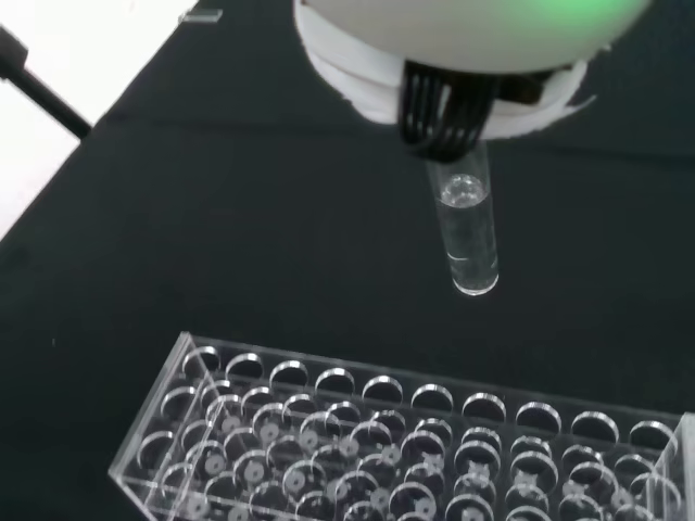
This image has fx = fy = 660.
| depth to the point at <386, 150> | 536 mm |
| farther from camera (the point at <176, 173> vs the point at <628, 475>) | the point at <176, 173> |
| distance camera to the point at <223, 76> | 630 mm |
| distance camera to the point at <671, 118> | 530 mm |
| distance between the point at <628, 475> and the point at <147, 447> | 233 mm |
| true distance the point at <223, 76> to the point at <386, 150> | 196 mm |
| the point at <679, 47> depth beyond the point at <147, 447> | 272 mm |
